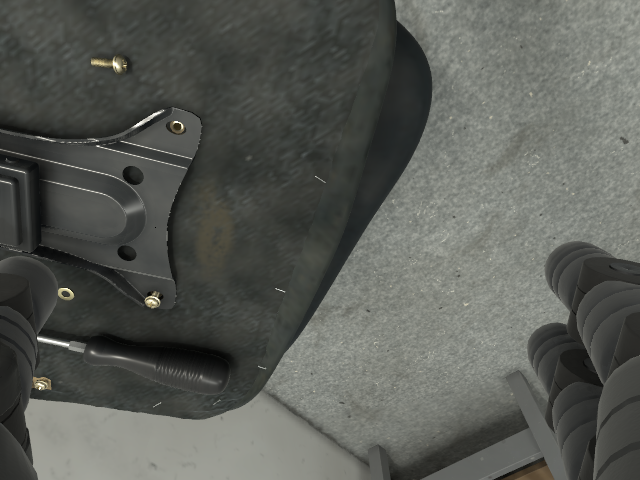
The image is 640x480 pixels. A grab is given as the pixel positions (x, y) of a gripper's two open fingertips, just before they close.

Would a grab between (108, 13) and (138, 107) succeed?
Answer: Yes

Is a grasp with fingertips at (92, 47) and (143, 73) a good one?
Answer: No

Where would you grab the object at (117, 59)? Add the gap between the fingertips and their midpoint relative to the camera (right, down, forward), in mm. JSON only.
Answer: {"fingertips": [[101, 35], [133, 85]], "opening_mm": 33, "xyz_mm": [-131, -116, 295]}

